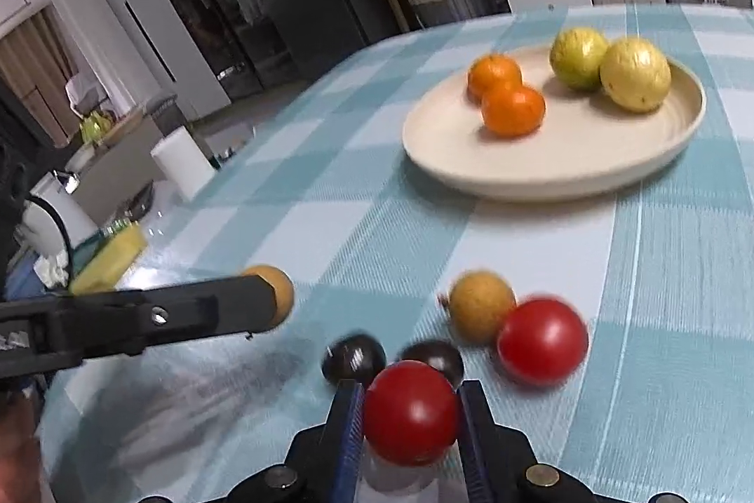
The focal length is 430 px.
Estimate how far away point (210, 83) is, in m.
2.706
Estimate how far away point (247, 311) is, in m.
0.142
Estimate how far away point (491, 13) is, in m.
1.671
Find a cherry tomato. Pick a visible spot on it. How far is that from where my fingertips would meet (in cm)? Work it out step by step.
Where the fingertips would meet: at (411, 409), depth ~ 12.9 cm
Cherry tomato: at (411, 412), depth ~ 10.8 cm
Ahead = object depth - fingertip depth = 10.8 - 12.9 = -2.1 cm
Right of the fingertips ~ 0.0 cm
Down from the fingertips ~ -0.5 cm
Total distance = sqrt(ahead**2 + right**2 + down**2) = sqrt((-2.1)**2 + 0.0**2 + (-0.5)**2) = 2.2 cm
